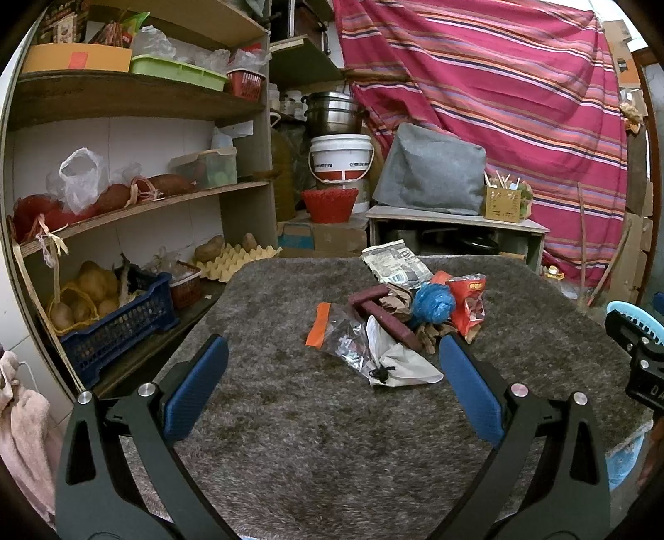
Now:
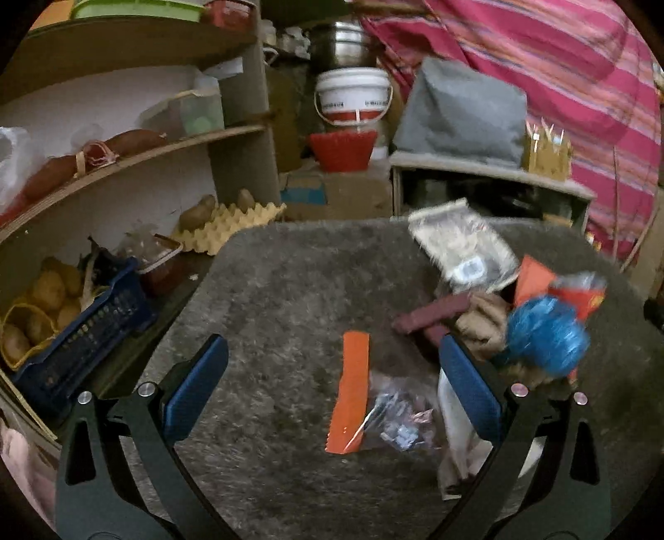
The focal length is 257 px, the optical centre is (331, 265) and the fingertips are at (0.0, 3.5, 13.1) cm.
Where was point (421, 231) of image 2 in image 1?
[367, 257]
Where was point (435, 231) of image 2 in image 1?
[376, 257]
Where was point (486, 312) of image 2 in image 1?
[399, 294]
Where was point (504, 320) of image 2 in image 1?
[410, 298]
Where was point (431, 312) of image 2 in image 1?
[364, 293]
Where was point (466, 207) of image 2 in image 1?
[403, 244]
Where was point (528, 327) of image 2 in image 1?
[417, 297]
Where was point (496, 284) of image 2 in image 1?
[414, 286]
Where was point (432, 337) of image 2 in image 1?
[367, 308]
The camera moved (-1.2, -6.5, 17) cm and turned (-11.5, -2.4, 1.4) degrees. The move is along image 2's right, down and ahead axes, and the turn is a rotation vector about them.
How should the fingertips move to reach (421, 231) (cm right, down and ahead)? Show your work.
Match in image 1: (367, 257)
Lens distortion: too large to triangulate
Estimated depth ≈ 24.6 cm
Right of the camera ≈ 9.0 cm
Down from the camera ≈ -3.4 cm
From the fingertips = (right, down, depth) - fingertips = (9.0, -3.4, 24.6) - (0.0, 3.5, 13.1) = (9.0, -6.9, 11.5) cm
Would closing now pinch that exact spot? no
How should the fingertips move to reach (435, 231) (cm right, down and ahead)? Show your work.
Match in image 1: (376, 257)
Lens distortion: too large to triangulate
Estimated depth ≈ 24.3 cm
Right of the camera ≈ 10.4 cm
Down from the camera ≈ -3.3 cm
From the fingertips = (right, down, depth) - fingertips = (10.4, -3.3, 24.3) - (0.0, 3.5, 13.1) = (10.4, -6.8, 11.2) cm
Would closing now pinch that exact spot? no
